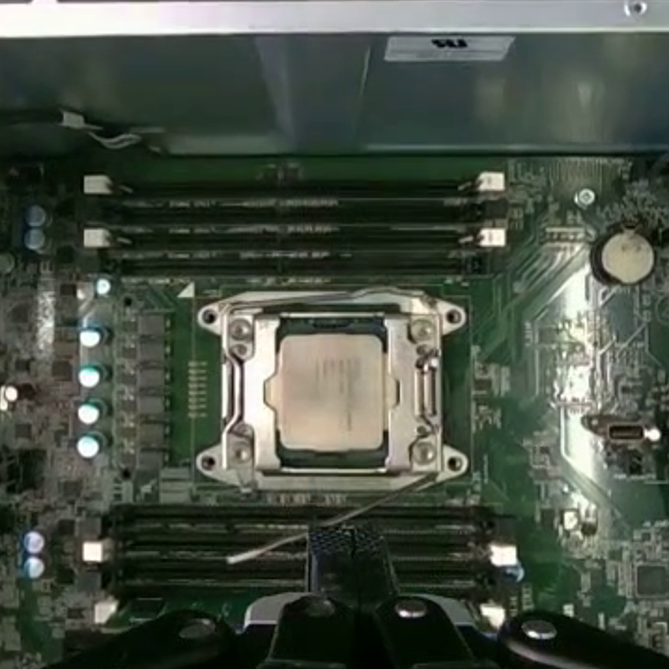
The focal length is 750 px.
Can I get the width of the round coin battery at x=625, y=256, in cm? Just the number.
2.3
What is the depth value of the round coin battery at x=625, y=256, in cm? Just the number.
28.1
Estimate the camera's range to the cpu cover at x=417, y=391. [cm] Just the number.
27.8
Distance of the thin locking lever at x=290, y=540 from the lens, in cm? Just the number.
27.8
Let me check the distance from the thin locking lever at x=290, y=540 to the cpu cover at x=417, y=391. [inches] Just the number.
2.9
